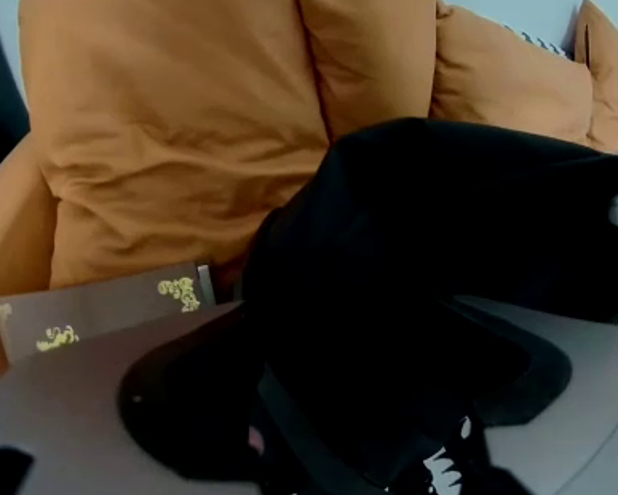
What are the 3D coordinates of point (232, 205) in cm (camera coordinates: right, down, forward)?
(-7.2, -3.7, 22.2)

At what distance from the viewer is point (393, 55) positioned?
18.6 centimetres

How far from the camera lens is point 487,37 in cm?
18.1

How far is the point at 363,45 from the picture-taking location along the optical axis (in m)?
0.179

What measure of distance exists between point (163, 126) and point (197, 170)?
5.0cm

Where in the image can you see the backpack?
(443,240)

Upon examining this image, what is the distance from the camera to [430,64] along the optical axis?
8.25 inches

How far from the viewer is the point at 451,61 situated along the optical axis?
0.209 metres

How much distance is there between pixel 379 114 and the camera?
23.1cm

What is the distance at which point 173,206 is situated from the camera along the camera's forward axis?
0.207 metres

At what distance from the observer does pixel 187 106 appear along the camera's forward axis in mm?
180

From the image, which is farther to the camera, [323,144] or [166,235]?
[323,144]

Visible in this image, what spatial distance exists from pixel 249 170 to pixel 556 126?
0.480 metres

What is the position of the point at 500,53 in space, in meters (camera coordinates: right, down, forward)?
(0.252, -0.247, 0.188)

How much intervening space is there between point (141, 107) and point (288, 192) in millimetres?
158

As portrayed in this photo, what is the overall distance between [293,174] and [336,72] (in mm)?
118

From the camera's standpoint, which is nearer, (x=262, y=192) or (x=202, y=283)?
(x=202, y=283)

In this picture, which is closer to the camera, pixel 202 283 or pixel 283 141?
pixel 202 283
